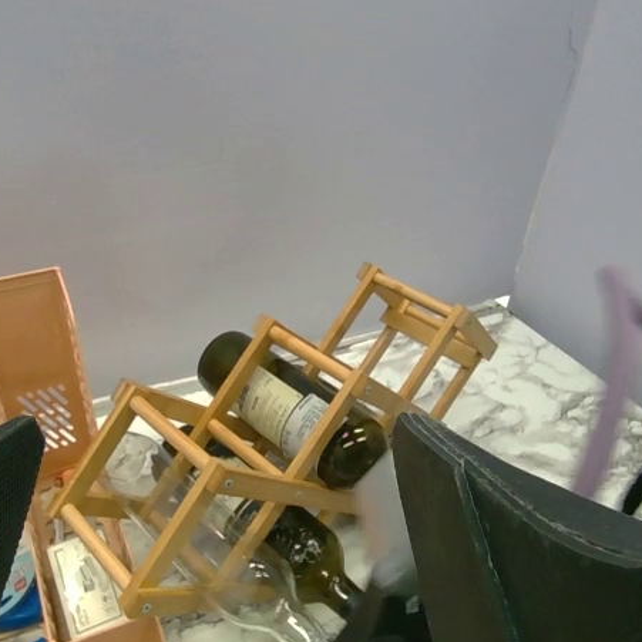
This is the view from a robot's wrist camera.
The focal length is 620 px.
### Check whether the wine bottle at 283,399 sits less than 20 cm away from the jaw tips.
No.

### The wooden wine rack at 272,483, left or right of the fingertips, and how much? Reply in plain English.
The arm's lateral step to align the jaws with the wooden wine rack at 272,483 is 2.8 cm right.

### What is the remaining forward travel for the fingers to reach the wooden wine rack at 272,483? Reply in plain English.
Moving straight along its axis, the tool tip reaches the level of the wooden wine rack at 272,483 after 14.2 cm.

